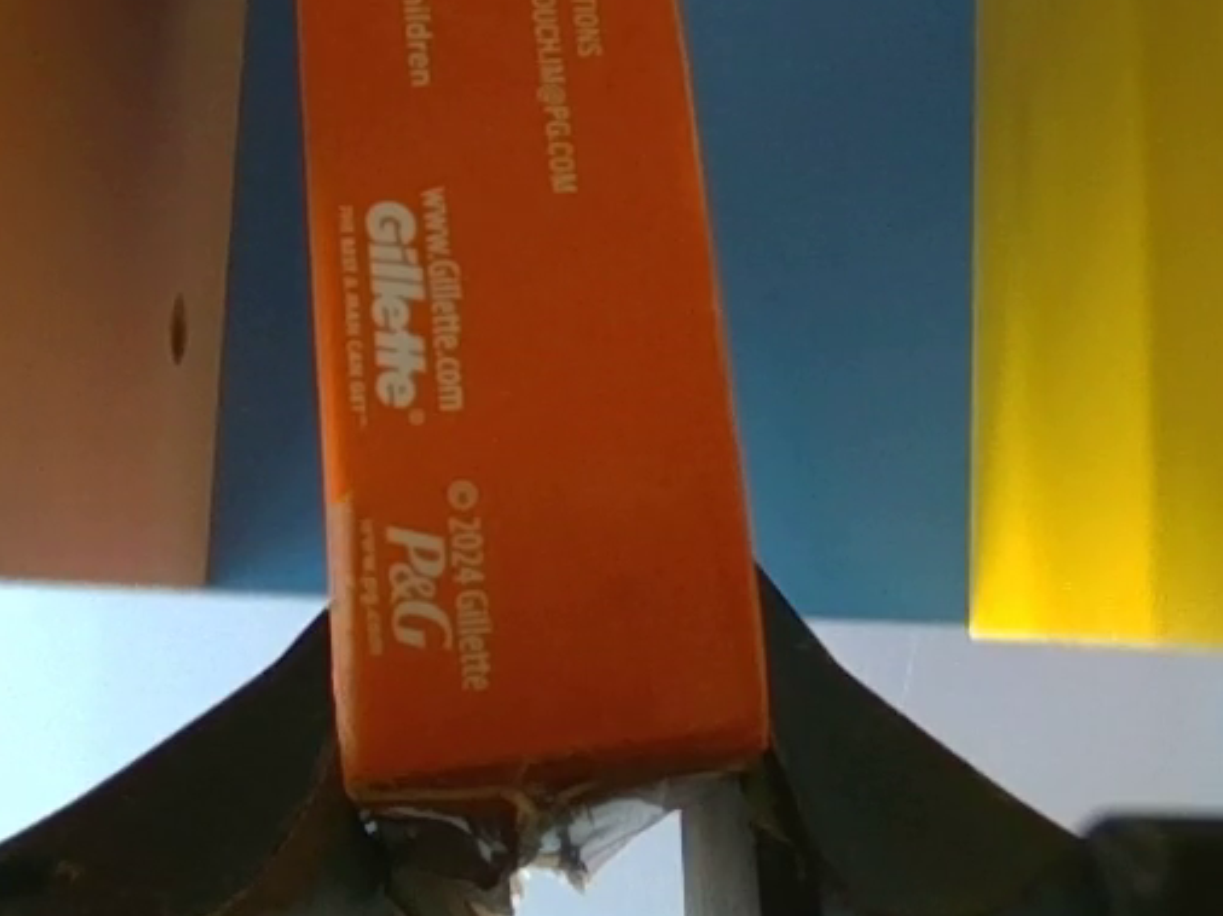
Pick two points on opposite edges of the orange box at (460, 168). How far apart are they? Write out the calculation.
Physical size ≈ 2.5 cm
Endpoints: (307, 178), (698, 154)
Size in pixels = √((698 - 307)² + (178 - 154)²) = 392 px
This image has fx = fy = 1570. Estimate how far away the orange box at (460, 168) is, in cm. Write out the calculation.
Depth = focal length × physical size / size in pixels = 1570 × 2.5 / 392 = 10.0 cm
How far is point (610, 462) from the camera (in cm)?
9.4
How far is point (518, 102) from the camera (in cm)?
10.0
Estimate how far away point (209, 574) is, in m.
0.24
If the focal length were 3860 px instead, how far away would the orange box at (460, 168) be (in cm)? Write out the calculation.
Depth = focal length × physical size / size in pixels = 3860 × 2.5 / 392 = 24.6 cm
